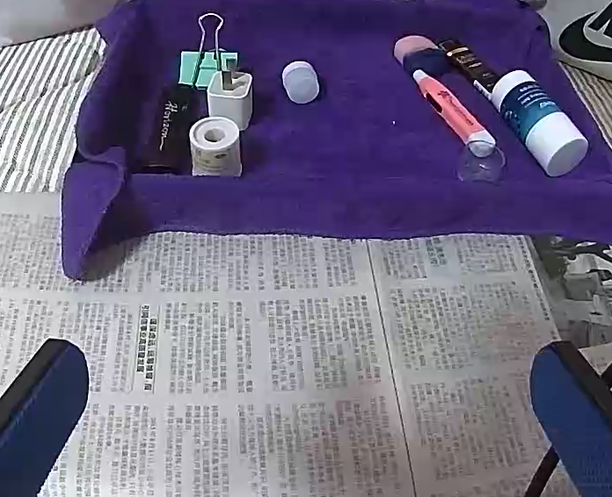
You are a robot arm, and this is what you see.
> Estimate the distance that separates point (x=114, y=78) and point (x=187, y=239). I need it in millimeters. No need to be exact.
Just about 127 mm.
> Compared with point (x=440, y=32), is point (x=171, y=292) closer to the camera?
yes
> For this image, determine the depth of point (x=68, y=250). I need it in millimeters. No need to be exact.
About 264 mm.
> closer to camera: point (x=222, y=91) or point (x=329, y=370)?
Point (x=329, y=370) sits closer.
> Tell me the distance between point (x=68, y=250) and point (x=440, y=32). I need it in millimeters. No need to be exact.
~332 mm
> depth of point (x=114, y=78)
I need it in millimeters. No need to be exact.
I'd say 330 mm.
